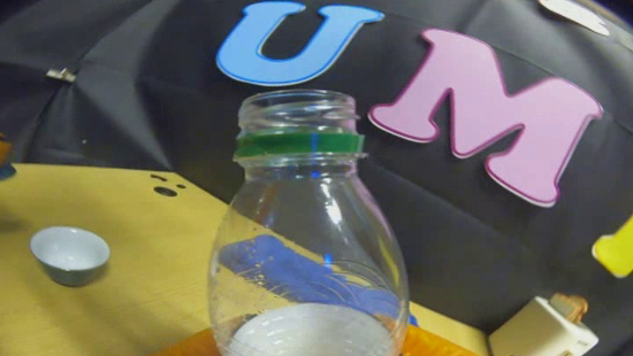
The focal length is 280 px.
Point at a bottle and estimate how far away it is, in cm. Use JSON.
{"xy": [307, 281], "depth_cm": 7.2}
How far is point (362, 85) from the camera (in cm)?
44.6
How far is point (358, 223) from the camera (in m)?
0.08
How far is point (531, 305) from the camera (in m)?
0.42
